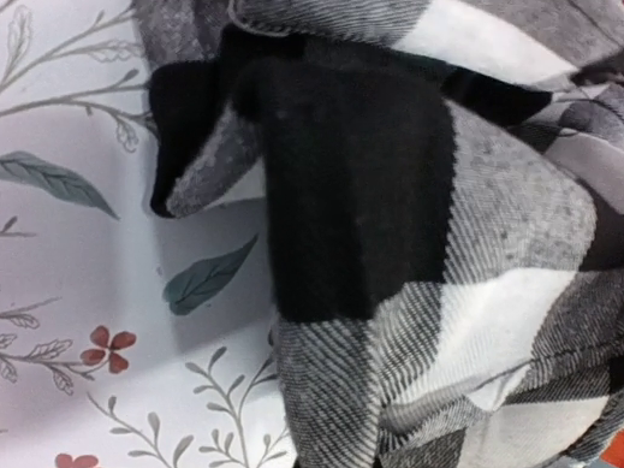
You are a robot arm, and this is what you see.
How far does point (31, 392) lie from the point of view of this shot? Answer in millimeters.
87 millimeters
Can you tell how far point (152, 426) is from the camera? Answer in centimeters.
11.0 centimeters
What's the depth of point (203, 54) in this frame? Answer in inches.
3.4 inches
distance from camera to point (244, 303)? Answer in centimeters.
12.1 centimeters
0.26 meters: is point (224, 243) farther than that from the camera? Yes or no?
No
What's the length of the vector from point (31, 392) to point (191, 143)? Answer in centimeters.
7.9 centimeters
